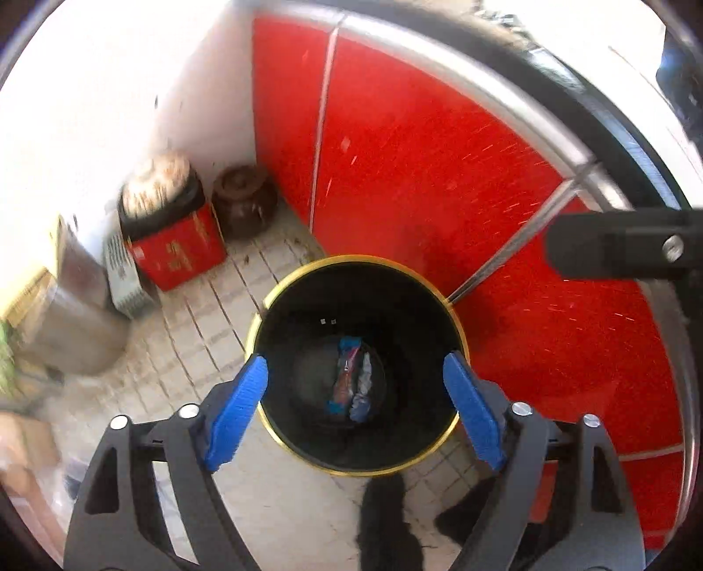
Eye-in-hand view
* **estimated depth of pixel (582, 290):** 20.3 centimetres
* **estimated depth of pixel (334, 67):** 34.2 centimetres
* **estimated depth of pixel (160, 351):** 66.4 centimetres
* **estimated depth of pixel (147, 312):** 70.0 centimetres
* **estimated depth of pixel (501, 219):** 26.3 centimetres
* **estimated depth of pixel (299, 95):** 46.7 centimetres
